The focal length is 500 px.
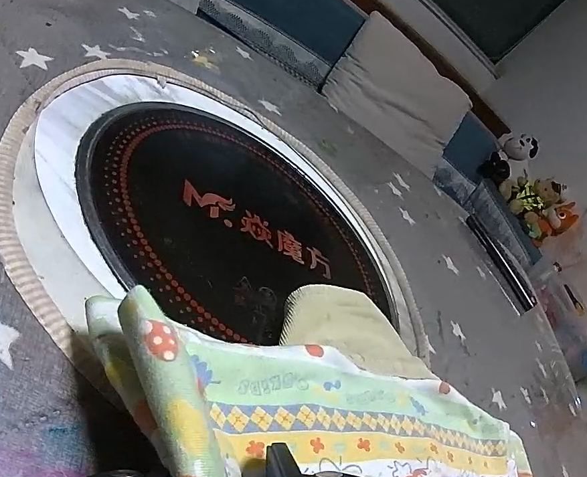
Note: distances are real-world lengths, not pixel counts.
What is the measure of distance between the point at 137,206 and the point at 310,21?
178.4 cm

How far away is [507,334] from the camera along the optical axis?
52.4cm

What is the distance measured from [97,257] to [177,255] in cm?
4.6

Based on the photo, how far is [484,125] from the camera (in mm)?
2280

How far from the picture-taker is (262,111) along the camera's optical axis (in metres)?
0.440

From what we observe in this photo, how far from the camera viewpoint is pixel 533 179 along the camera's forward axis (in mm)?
2223

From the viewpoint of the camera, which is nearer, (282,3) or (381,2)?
(282,3)

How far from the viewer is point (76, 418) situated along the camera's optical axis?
0.474 ft

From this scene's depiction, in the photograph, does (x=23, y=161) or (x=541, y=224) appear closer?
(x=23, y=161)

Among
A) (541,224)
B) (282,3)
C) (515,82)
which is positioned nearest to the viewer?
(282,3)

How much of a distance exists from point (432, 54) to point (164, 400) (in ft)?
8.682

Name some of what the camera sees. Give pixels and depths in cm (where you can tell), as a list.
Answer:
- round black cooktop (225, 225): 28.7 cm
- patterned garment (359, 406)

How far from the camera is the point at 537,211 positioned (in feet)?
6.818

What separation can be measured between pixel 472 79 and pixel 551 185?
991 millimetres

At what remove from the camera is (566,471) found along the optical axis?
1.404 ft

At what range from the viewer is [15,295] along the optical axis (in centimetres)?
15.8

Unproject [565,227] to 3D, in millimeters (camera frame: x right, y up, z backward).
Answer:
(1213, 102, -1989)

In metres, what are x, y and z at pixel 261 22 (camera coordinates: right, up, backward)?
(-0.098, 0.829, -1.768)
